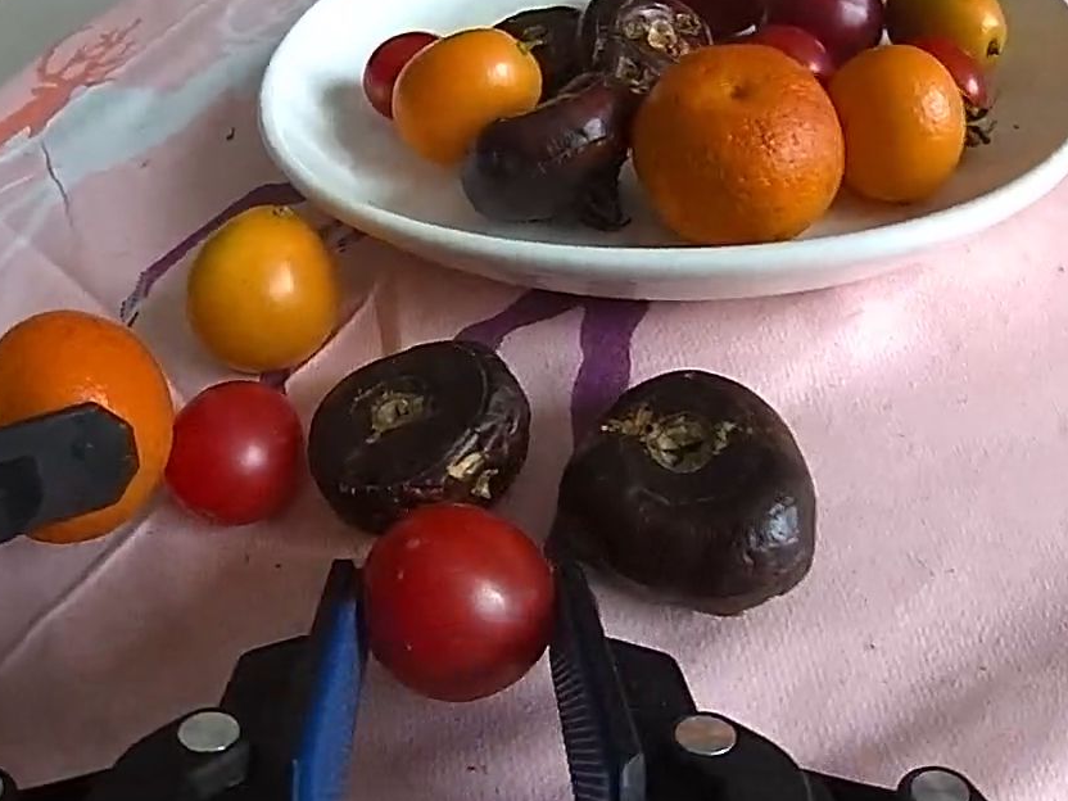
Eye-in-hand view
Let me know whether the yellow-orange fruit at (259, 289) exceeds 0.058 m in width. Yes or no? No.
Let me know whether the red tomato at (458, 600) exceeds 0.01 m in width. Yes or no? Yes.
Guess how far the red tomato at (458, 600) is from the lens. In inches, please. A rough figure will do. 4 in.
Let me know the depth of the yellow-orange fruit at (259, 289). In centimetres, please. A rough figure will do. 17 cm.
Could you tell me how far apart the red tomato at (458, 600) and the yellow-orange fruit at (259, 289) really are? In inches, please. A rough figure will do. 4 in.
